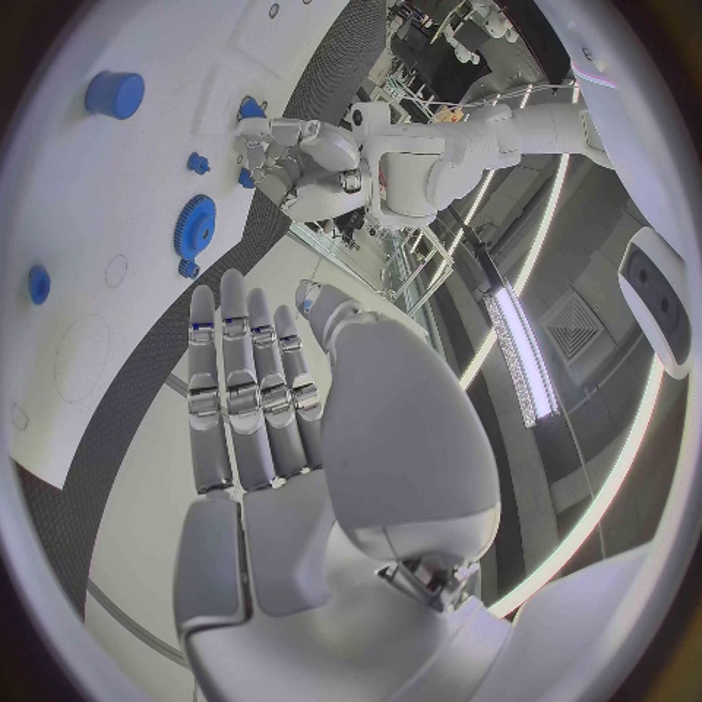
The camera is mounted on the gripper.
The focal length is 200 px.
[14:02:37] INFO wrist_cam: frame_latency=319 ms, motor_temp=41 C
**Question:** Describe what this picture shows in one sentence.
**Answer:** A fisheye view shows a grey and white robotic hand held open in the foreground, with another robotic arm reaching over a white table that has blue parts on it, in a room with bright strip lights.

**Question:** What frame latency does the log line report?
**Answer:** The log line reports a frame latency of 319 ms.

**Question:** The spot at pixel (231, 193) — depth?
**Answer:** That's 0.7 ft.

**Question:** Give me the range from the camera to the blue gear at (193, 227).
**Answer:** Somewhere near 0.5 ft.

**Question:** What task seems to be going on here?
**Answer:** A robot seems to be handling or assembling blue parts, including gears, on a white table.

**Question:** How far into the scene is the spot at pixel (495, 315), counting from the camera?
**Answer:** Roughly 1.8 ft.

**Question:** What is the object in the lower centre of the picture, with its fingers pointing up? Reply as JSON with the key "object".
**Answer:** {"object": "robotic hand"}

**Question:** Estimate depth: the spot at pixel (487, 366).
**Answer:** I'd estimate 7.5 ft.

